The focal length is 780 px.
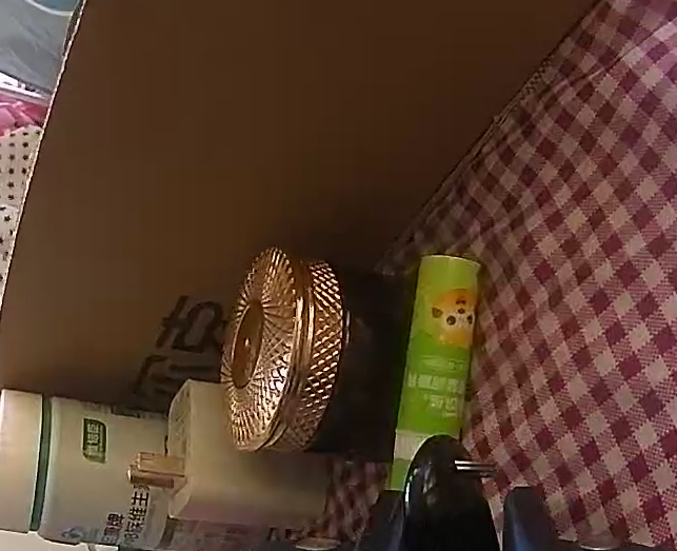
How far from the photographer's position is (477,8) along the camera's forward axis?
0.560 feet

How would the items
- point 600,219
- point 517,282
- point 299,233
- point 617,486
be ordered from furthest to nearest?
point 299,233 > point 517,282 > point 600,219 > point 617,486

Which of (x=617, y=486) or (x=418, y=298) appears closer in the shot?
(x=617, y=486)

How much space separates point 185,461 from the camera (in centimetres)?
23.1

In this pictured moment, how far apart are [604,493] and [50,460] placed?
0.180m

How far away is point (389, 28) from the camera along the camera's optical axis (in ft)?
0.569

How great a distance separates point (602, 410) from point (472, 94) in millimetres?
88

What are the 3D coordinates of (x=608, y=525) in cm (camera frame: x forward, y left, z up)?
(13.4, -4.9, -4.6)

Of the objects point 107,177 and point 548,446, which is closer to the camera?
point 548,446

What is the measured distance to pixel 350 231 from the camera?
225 mm

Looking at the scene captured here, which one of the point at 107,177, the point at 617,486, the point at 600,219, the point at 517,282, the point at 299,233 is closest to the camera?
the point at 617,486

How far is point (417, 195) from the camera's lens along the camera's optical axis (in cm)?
21.6

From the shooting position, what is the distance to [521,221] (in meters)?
0.178

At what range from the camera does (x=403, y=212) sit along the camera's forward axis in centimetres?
22.1

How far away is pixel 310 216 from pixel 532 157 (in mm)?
67

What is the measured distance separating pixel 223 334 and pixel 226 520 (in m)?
0.060

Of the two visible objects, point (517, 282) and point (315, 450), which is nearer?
point (517, 282)

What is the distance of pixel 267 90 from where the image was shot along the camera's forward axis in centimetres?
18.3

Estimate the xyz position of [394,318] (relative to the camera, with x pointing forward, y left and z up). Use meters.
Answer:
(0.199, -0.014, -0.011)

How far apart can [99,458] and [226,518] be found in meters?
0.049

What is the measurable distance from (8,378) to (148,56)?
0.471ft

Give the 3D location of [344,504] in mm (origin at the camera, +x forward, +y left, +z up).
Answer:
(228, -1, -68)

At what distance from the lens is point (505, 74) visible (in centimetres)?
18.6
